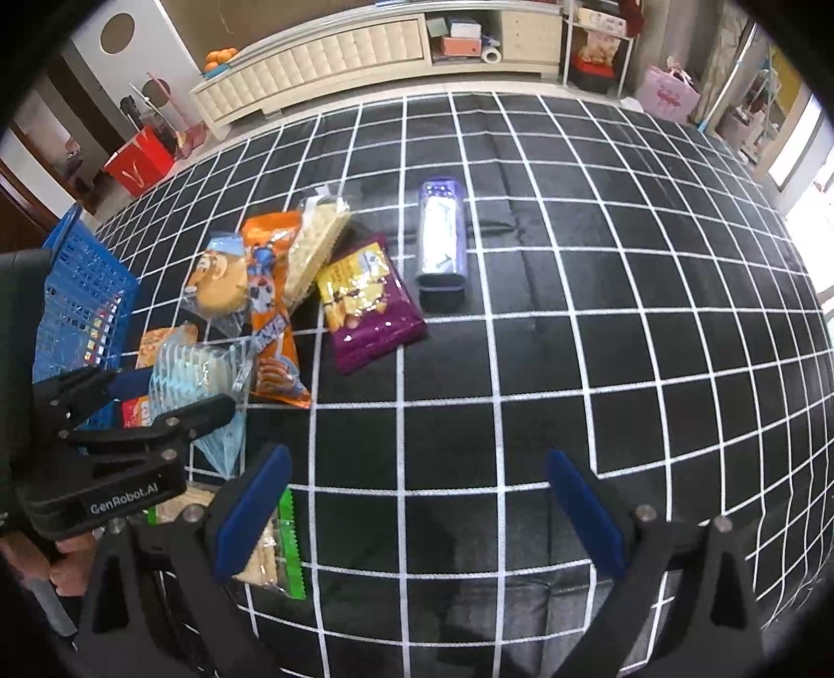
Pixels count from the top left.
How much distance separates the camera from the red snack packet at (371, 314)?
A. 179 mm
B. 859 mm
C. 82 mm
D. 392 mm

A

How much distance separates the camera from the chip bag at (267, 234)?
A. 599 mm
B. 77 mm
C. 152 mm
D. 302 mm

C

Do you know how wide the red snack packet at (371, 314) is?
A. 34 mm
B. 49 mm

B

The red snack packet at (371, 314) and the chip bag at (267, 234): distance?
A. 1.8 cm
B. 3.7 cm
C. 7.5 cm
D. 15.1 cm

C

